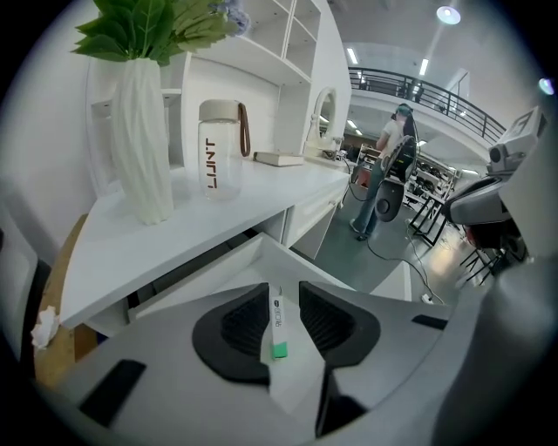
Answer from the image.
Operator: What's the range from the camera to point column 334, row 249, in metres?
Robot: 1.277 metres
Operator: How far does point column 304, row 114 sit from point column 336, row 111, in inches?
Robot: 50.5 inches
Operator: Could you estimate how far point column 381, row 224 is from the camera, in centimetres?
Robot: 189.3 centimetres
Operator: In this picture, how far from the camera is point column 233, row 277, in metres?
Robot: 0.304 metres
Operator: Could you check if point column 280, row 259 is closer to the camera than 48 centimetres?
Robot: Yep
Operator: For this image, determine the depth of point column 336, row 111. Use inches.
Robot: 56.1 inches
